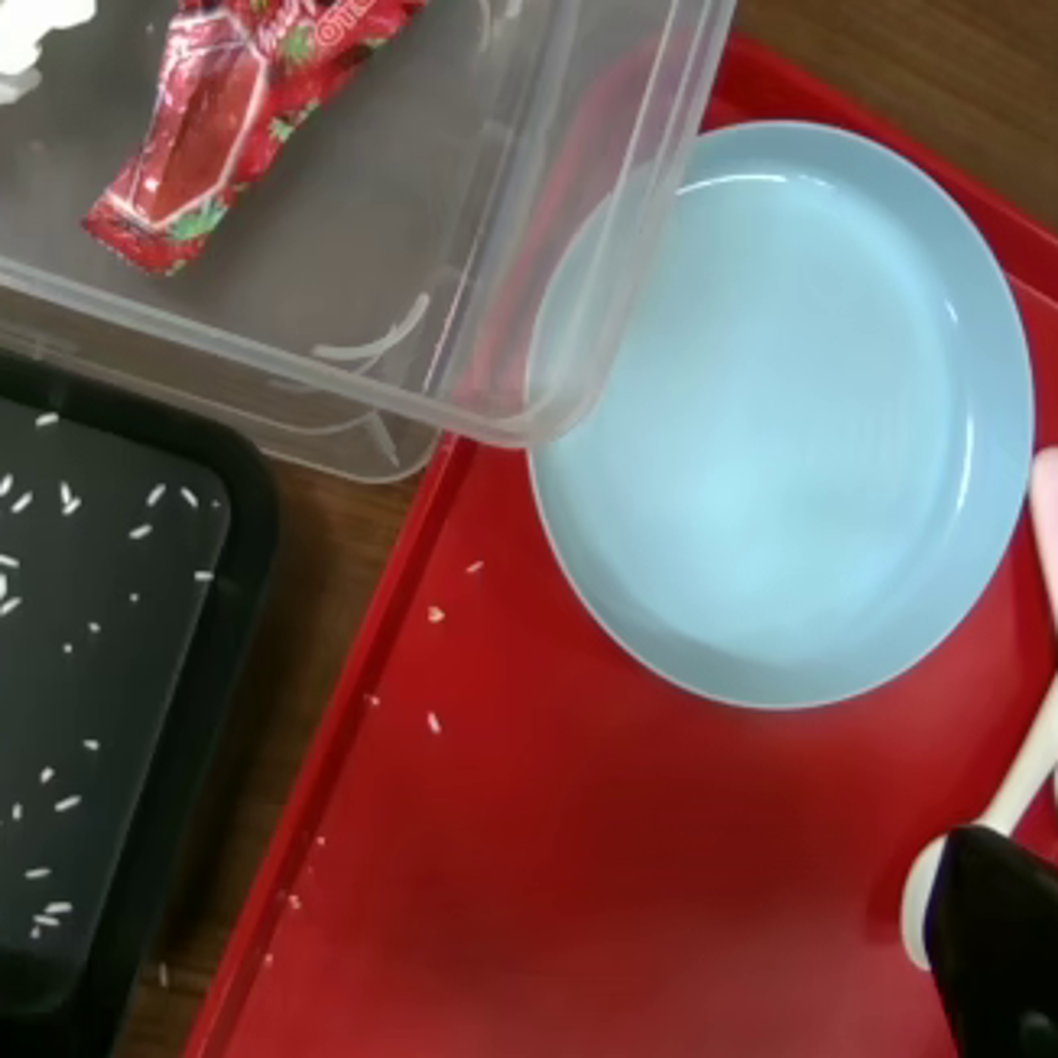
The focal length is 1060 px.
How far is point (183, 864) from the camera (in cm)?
30.5
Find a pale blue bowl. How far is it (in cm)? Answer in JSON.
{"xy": [783, 485], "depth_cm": 35.1}
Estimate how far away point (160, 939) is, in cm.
30.3
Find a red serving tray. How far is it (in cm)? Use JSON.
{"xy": [579, 890], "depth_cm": 33.9}
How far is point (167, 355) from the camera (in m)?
0.294
